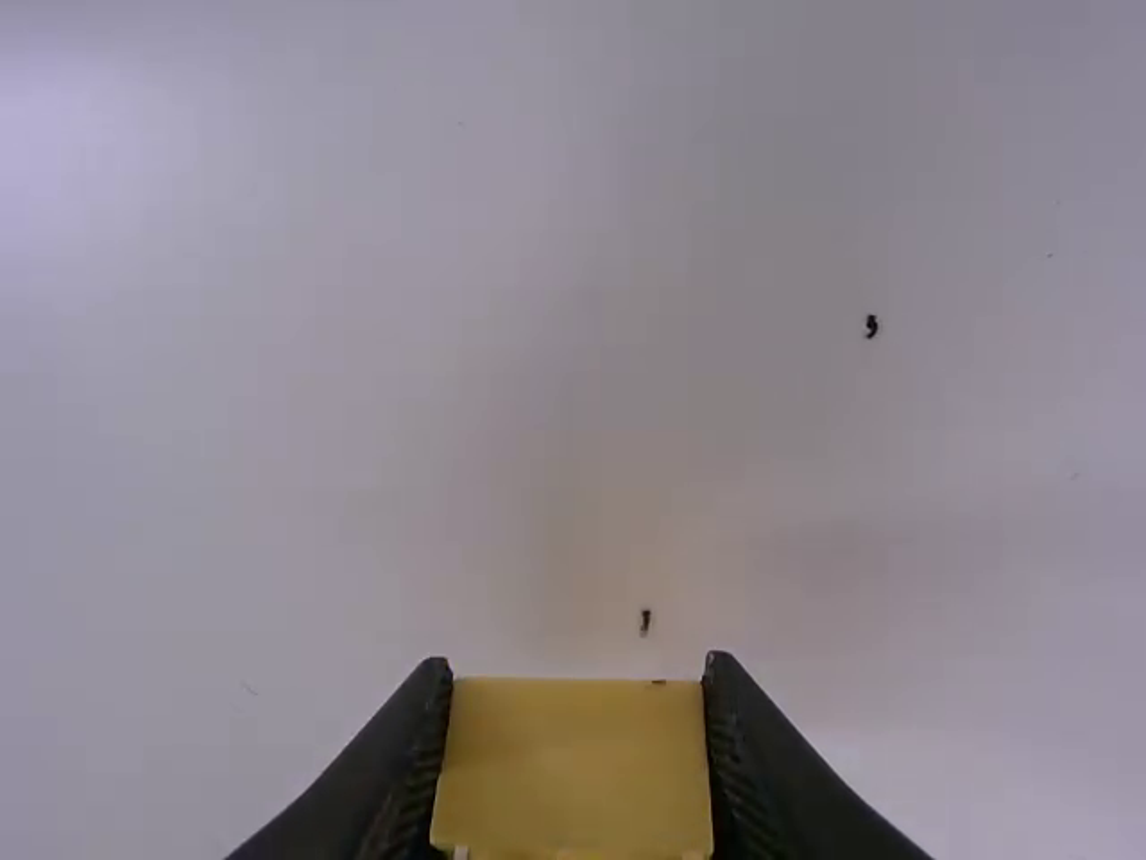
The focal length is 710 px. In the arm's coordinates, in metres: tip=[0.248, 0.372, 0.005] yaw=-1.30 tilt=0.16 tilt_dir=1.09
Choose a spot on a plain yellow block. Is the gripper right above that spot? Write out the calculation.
Plain yellow block: pixel (573, 762)
Spot straight below the gripper: (580, 695)
Offset right in the picture ≈ 0.001 m
Offset up in the picture ≈ 0.003 m
Picture right, in the arm's axes = (cos(yaw), sin(yaw)) = (cos(-1.30), sin(-1.30)) = (0.267, -0.964)
Picture up, in the arm's axes = (-sin(yaw), cos(yaw)) = (0.964, 0.267)
Move = offset right × picture right + offset up × picture up = 0.001 × (0.267, -0.964) + 0.003 × (0.964, 0.267) = (0.003, 0.000) m
Goal = tip + move = (0.248, 0.372) + (0.003, 0.000) = (0.251, 0.372) m
Distance to move = √(0.003² + 0.000²) = 0.003 m
Lined up (within 0.02 m)? 0.003 < 0.02, so yes
